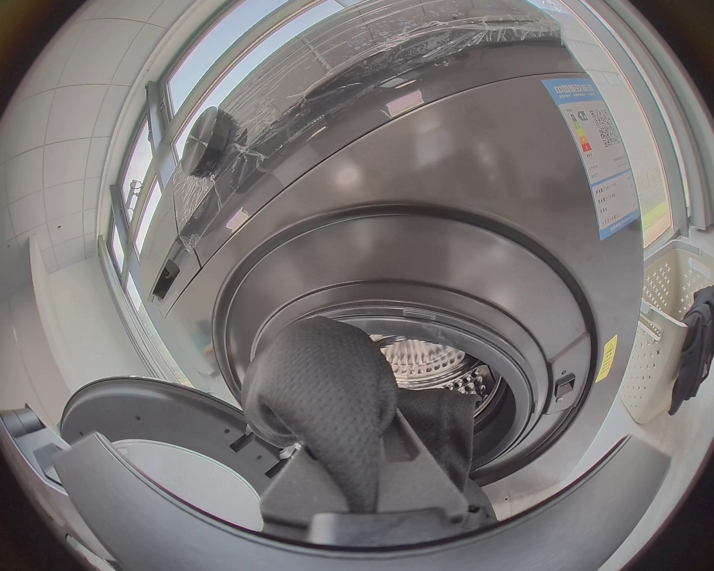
**Estimate how far from the lens the spot at 335,199 is. Report lengths in centimetres. A rough figure will do.**
~11 cm.

**Estimate how far from the lens the spot at 340,274 is. Report lengths in centimetres. A rough figure will do.**
~13 cm.

**Estimate how far from the lens the spot at 403,326 is. Report lengths in centimetres. A rough figure will do.**
~13 cm.

**Estimate how far from the lens the spot at 515,174 is. Report lengths in centimetres. A rough figure will do.**
~8 cm.

**Estimate how far from the lens the spot at 333,303 is. Report lengths in centimetres. A rough figure will do.**
~15 cm.

